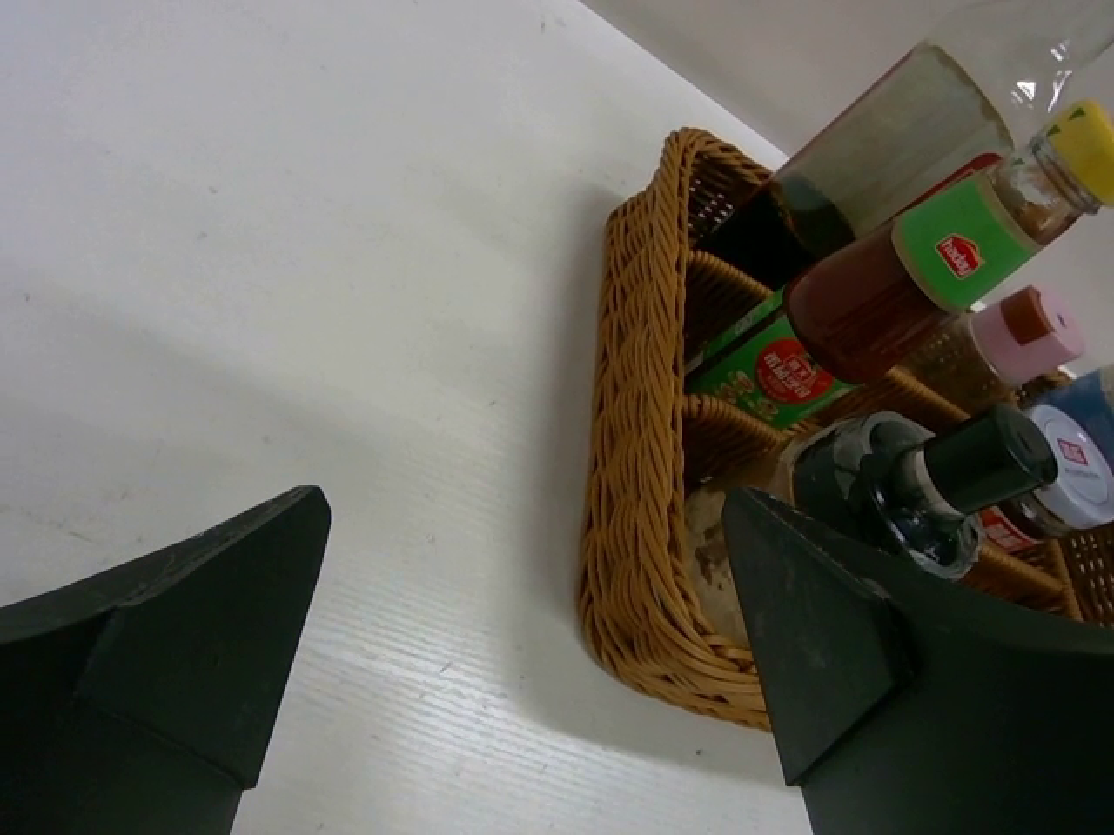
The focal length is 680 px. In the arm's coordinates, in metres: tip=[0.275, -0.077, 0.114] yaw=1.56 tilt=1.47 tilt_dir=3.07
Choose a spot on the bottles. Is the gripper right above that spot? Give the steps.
Bottles: pixel (905, 270)
Spot straight below the gripper: (369, 622)
Error right in the picture ≈ 0.129 m
Error up in the picture ≈ 0.104 m
Picture right, in the arm's axes = (cos(yaw), sin(yaw)) = (cos(1.56), sin(1.56)) = (0.011, 1.000)
Picture up, in the arm's axes = (-sin(yaw), cos(yaw)) = (-1.000, 0.011)
Move = error right × picture right + error up × picture up = 0.129 × (0.011, 1.000) + 0.104 × (-1.000, 0.011) = (-0.103, 0.130) m
Goal = tip + move = (0.275, -0.077) + (-0.103, 0.130) = (0.172, 0.053) m
Distance to move = √((-0.103)² + 0.130²) = 0.166 m
Lined up (within 0.02 m)? 0.166 ≥ 0.02, so no
